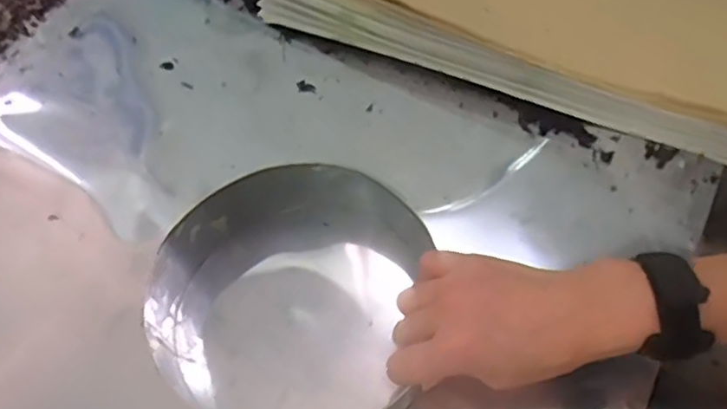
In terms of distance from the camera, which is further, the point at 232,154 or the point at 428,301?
the point at 232,154

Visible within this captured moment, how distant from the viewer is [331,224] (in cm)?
48.6

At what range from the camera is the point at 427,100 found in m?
0.55

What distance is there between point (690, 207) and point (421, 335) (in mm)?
264

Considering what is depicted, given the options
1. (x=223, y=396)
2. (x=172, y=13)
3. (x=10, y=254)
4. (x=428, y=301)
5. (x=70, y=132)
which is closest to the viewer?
(x=428, y=301)

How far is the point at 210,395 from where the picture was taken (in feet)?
1.44

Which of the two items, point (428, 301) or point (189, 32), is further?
point (189, 32)

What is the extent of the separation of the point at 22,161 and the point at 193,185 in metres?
0.13

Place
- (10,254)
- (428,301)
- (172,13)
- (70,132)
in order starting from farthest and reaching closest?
1. (172,13)
2. (70,132)
3. (10,254)
4. (428,301)

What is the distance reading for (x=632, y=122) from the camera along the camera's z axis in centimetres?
51.5

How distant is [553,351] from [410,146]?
0.23m

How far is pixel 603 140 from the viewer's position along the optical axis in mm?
518

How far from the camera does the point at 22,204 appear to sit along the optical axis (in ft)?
1.67

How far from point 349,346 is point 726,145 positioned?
326 mm

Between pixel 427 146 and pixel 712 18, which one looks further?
pixel 712 18

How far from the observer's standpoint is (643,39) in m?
0.67

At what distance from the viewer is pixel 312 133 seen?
1.741 feet

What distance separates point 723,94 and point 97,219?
0.61 meters

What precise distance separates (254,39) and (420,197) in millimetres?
213

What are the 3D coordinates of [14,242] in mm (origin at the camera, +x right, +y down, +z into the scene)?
(-252, 28, 496)

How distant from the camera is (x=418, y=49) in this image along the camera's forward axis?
1.795ft

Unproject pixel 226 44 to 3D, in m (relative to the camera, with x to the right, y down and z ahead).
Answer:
(-0.117, -0.137, 0.583)

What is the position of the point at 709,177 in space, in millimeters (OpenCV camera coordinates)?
(267, -21, 496)
